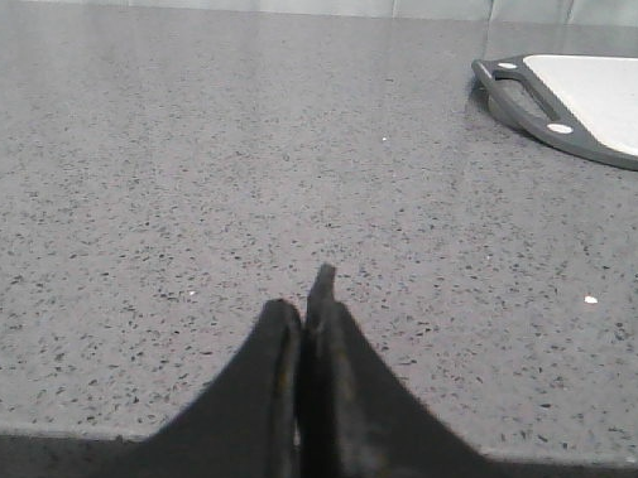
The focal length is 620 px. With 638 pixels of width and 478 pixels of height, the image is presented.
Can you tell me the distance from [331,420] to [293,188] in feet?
0.813

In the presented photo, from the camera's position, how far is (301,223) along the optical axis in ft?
0.973

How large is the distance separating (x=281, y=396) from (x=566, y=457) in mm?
129

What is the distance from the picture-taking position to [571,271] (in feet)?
0.881

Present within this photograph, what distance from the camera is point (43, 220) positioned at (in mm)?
290

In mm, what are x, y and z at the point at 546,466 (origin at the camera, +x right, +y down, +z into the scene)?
(65, 65, 184)

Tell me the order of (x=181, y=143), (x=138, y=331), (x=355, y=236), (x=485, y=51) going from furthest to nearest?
1. (x=485, y=51)
2. (x=181, y=143)
3. (x=355, y=236)
4. (x=138, y=331)

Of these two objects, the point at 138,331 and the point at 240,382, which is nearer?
the point at 240,382

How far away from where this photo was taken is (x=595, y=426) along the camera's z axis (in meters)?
0.195

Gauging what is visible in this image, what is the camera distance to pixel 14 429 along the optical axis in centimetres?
18.6

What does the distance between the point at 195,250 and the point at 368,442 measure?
21.0cm

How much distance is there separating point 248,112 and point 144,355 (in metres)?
0.249

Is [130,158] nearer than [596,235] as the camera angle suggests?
No

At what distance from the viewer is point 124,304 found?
238mm

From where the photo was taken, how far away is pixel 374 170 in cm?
35.2

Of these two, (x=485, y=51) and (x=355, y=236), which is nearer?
(x=355, y=236)

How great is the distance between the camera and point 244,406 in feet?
0.259

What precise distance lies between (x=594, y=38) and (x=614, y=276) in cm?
49.3

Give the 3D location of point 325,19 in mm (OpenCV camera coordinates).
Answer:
(7, -257, 712)

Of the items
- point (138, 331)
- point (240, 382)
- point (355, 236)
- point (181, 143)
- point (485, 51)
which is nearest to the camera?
point (240, 382)

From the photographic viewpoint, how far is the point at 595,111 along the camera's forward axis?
0.434 m

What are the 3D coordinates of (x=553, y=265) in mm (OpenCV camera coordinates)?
(102, 11, 273)

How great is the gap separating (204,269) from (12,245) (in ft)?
0.285
